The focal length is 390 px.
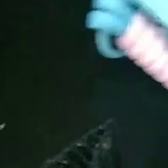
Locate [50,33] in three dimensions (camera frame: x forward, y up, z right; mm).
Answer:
(156, 20, -13)

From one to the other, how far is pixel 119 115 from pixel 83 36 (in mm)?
34

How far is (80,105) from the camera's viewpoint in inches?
6.17

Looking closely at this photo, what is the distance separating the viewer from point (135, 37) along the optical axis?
0.430ft

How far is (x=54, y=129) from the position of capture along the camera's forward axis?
0.159 metres

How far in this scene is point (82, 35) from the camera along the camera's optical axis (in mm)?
154

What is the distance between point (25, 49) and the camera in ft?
0.516

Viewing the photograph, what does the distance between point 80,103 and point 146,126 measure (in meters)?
0.028

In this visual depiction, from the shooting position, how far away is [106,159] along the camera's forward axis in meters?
0.119

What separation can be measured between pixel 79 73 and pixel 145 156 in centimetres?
4.3

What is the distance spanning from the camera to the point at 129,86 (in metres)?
0.154

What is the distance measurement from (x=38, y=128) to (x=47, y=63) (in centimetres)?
2.6

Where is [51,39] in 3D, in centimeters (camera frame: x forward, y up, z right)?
(15.6, 1.7, -1.2)

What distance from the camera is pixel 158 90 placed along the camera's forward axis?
15.2 centimetres

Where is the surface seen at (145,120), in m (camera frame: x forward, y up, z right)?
(0.154, -0.015, 0.024)

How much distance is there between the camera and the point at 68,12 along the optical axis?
0.506 ft

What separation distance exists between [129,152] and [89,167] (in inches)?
1.89

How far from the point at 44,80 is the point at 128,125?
0.037 metres
